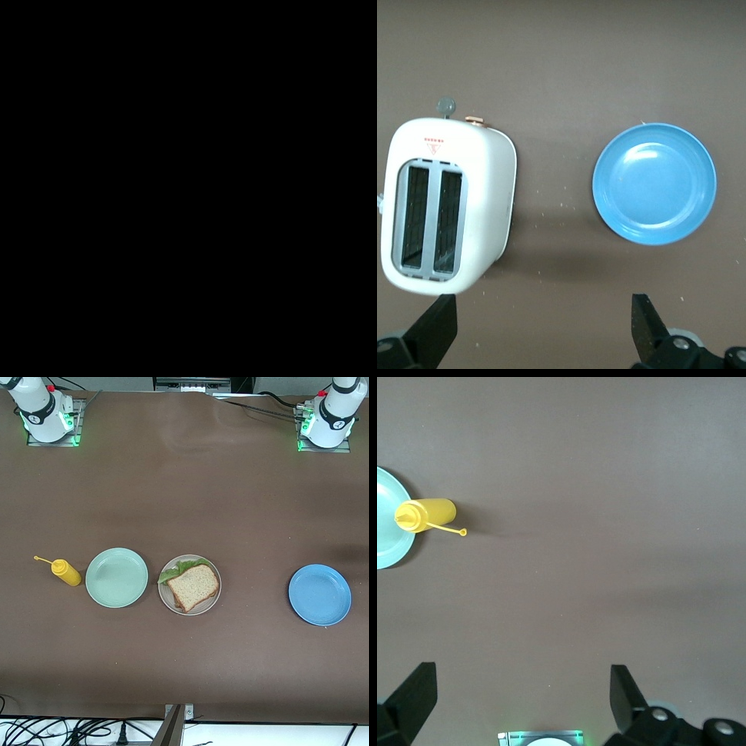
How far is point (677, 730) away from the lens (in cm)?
10.0

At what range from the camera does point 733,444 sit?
550mm

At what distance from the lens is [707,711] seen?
685 millimetres

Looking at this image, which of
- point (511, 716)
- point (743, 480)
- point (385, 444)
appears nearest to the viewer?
point (385, 444)

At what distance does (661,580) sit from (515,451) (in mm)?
377

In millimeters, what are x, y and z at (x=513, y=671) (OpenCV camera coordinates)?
(-106, 242, 644)

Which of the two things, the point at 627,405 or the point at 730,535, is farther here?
the point at 730,535

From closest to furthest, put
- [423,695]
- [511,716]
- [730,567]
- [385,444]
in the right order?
[423,695], [385,444], [730,567], [511,716]

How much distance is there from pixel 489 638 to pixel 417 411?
456mm

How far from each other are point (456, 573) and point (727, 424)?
0.575 meters

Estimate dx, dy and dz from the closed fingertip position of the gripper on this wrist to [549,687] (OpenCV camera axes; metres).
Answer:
(-0.007, 0.218, 0.494)

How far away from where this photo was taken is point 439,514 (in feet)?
1.529

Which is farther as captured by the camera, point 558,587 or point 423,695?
point 558,587

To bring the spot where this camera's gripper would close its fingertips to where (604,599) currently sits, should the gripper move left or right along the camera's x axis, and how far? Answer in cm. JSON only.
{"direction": "right", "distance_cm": 10.7}

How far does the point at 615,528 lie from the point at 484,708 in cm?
49.6

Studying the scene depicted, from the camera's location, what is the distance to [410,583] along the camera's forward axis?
0.588 metres

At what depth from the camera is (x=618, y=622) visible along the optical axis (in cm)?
62.4

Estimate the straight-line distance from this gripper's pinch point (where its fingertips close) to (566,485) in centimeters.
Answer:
44.2

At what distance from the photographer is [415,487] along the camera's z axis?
544 millimetres

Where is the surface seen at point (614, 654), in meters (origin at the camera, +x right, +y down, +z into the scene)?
(0.114, 0.200, 0.643)

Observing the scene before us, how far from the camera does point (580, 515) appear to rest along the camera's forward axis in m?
0.569

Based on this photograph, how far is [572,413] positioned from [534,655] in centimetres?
48.3

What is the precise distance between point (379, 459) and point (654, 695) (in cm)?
74.5

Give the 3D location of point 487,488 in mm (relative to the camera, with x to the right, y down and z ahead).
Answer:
(-139, -137, 549)

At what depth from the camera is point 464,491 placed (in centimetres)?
55.0

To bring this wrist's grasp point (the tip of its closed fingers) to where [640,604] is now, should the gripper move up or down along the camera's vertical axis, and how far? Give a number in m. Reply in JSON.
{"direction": "down", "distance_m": 0.028}

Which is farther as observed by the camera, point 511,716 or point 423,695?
point 511,716
